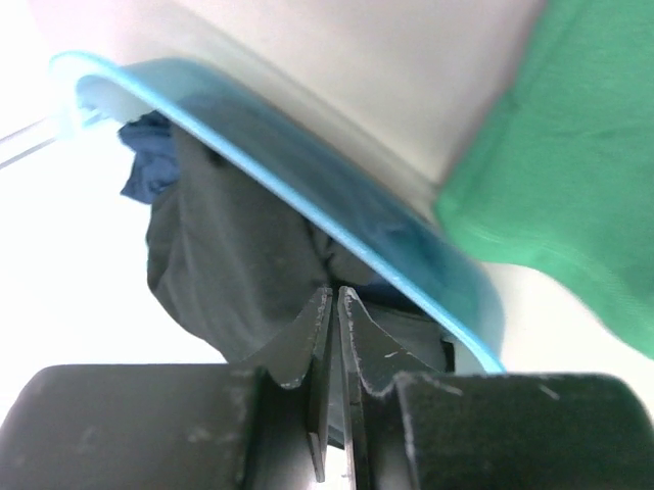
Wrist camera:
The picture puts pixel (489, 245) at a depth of 21.6cm.
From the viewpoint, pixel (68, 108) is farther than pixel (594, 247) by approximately 6.9cm.
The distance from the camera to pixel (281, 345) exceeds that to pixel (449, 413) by 5.9cm.
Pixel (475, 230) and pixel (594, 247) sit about 5.8cm from each other.
